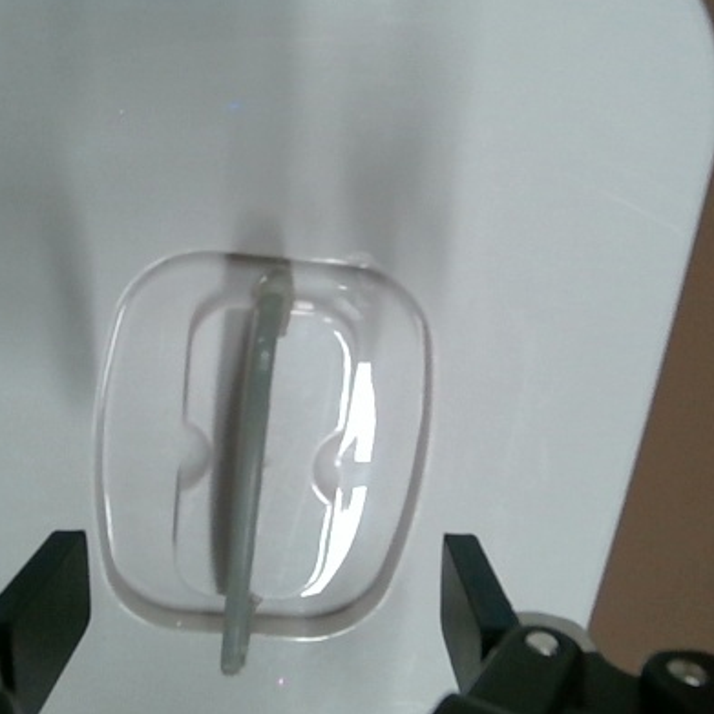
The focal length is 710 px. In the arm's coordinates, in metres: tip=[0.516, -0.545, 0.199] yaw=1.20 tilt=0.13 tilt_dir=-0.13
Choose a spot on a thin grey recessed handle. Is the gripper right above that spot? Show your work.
Thin grey recessed handle: pixel (274, 289)
Spot straight below the gripper: (271, 471)
Gap right in the picture ≈ 0.003 m
Gap up in the picture ≈ 0.060 m
Picture right, in the arm's axes = (cos(yaw), sin(yaw)) = (cos(1.20), sin(1.20)) = (0.362, 0.932)
Picture up, in the arm's axes = (-sin(yaw), cos(yaw)) = (-0.932, 0.362)
Move = gap right × picture right + gap up × picture up = 0.003 × (0.362, 0.932) + 0.060 × (-0.932, 0.362) = (-0.055, 0.025) m
Goal = tip + move = (0.516, -0.545) + (-0.055, 0.025) = (0.461, -0.520) m
Distance to move = √((-0.055)² + 0.025²) = 0.060 m
Lined up (within 0.02 m)? 0.060 ≥ 0.02, so no
